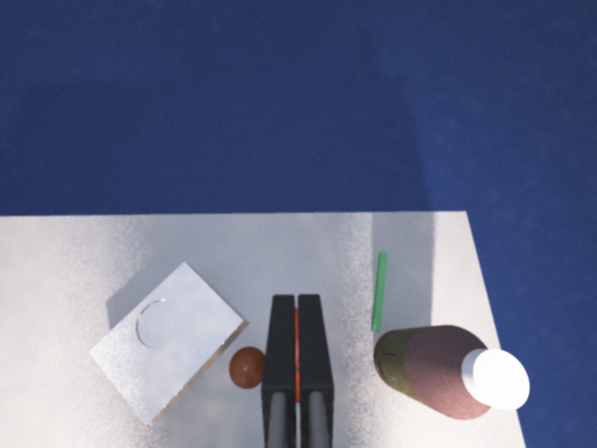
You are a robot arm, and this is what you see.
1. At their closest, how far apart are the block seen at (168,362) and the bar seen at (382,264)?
Approximately 139 millimeters
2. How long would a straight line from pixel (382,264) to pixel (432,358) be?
Approximately 156 millimeters
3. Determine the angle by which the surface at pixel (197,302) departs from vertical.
Approximately 90 deg
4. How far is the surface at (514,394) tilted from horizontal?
Approximately 0 deg
